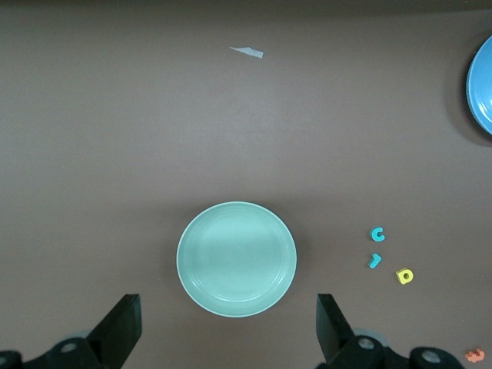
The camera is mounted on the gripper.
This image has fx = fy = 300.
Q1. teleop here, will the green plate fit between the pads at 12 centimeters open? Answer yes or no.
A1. No

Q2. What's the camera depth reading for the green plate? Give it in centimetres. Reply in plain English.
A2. That's 51.2 centimeters.

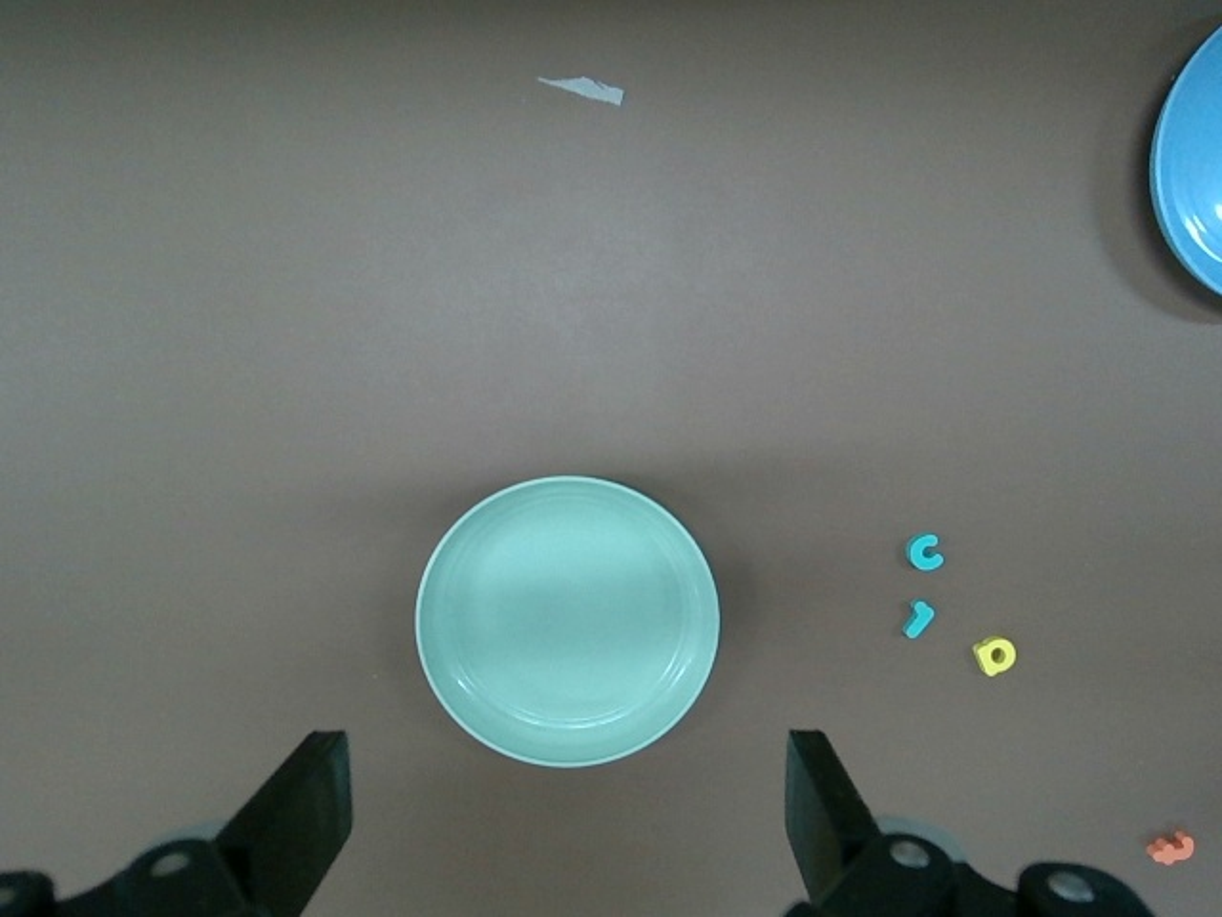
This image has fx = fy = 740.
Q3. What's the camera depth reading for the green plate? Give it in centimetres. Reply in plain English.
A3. That's 50.2 centimeters.

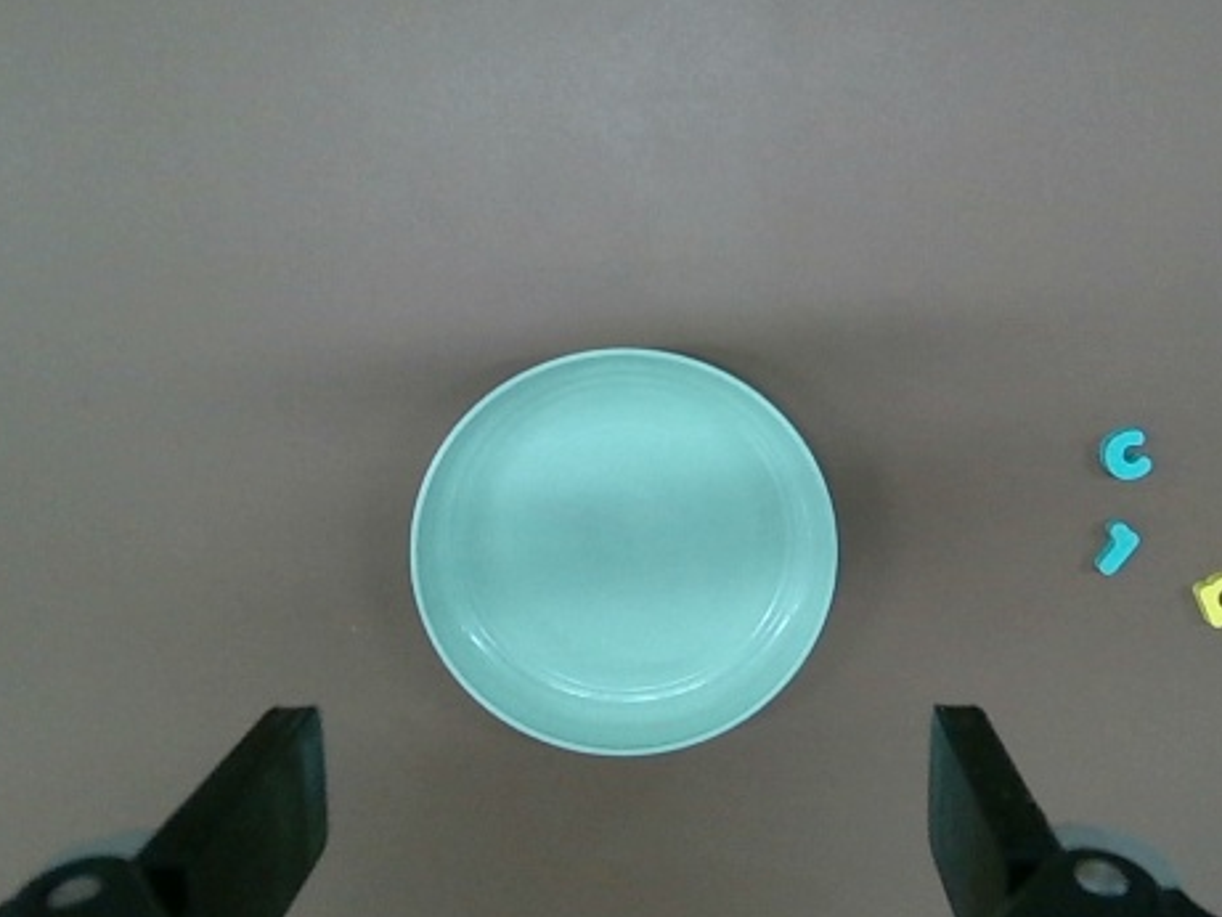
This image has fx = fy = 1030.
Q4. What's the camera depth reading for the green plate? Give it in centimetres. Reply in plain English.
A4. That's 49.8 centimeters.

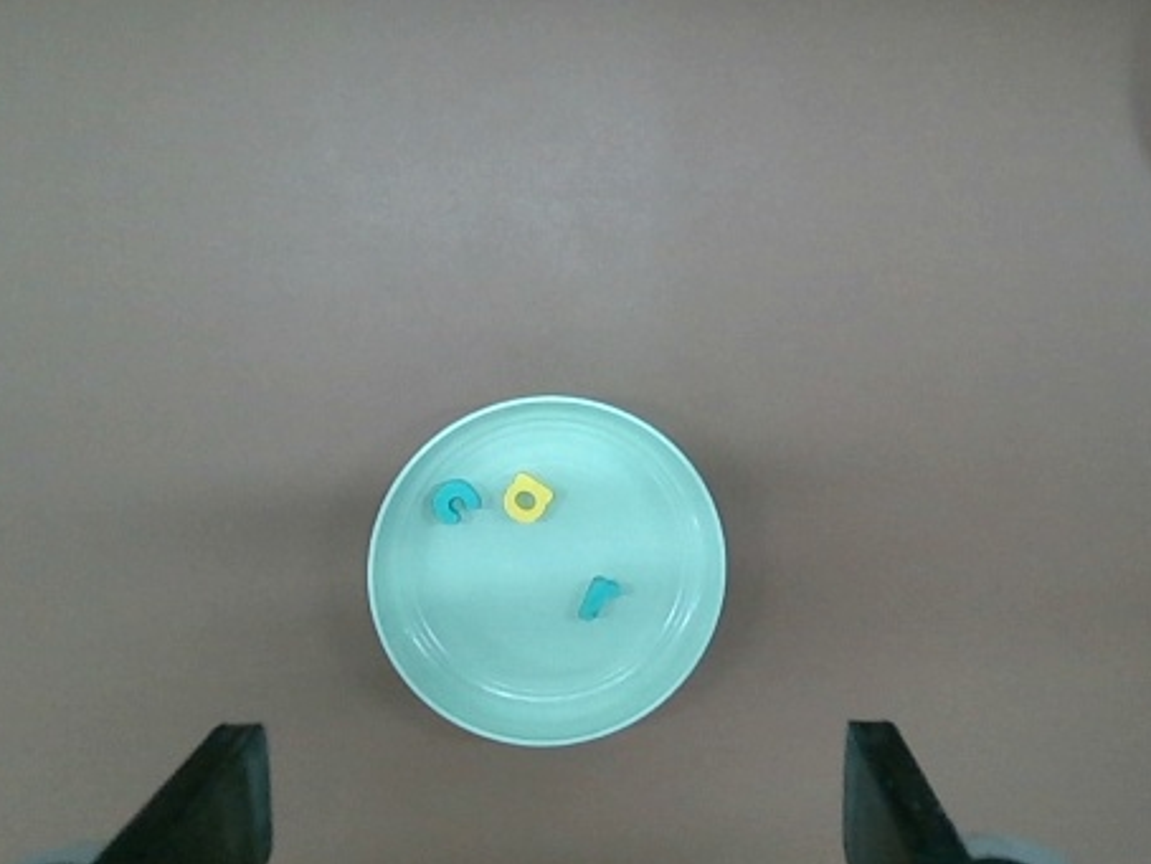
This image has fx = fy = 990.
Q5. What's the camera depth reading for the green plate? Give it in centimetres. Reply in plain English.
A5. That's 56.4 centimeters.

